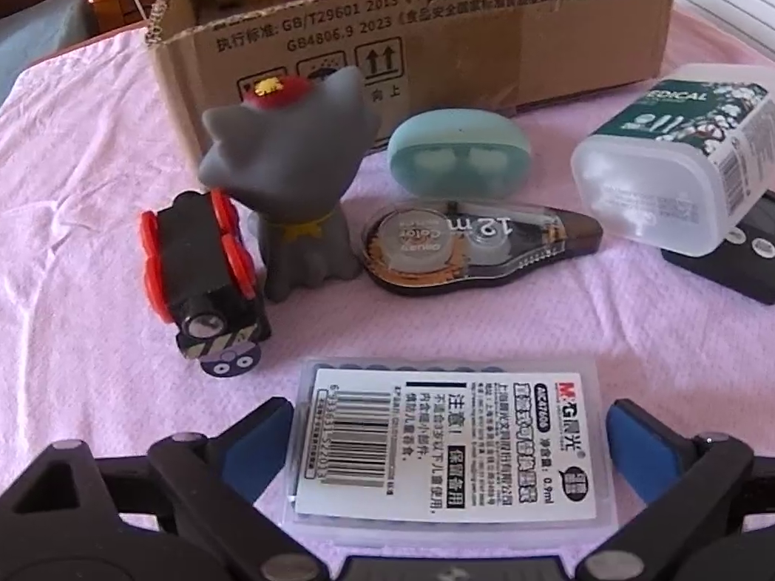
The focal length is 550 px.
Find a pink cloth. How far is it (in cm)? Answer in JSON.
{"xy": [33, 341], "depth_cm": 16.8}
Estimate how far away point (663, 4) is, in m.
0.24
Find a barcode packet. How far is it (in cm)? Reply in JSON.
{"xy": [398, 451], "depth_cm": 13.8}
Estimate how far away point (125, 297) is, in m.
0.18
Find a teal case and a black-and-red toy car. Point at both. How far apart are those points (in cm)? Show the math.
Teal case: pixel (444, 154), depth ≈ 21.0 cm
Black-and-red toy car: pixel (201, 277), depth ≈ 13.5 cm
Offset across the image ≈ 7.9 cm
Depth offset = 21.0 - 13.5 = 7.5 cm
Total distance = sqrt(offset across the image^2 + depth offset^2) = sqrt(7.9^2 + 7.5^2) = 10.9 cm
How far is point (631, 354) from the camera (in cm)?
17.1
